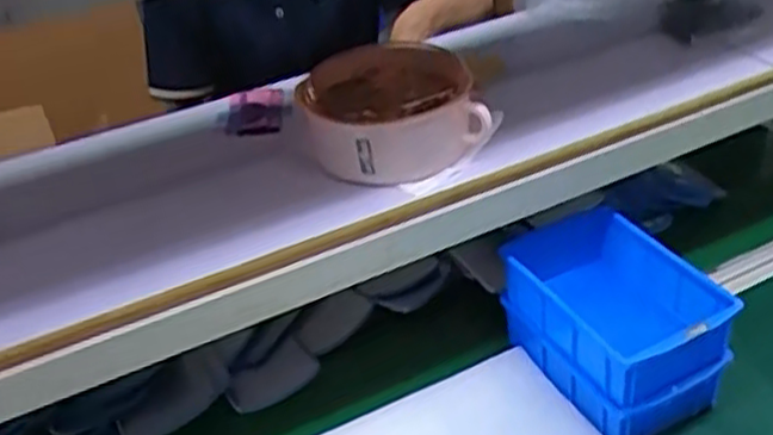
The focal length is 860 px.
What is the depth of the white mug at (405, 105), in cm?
76.4
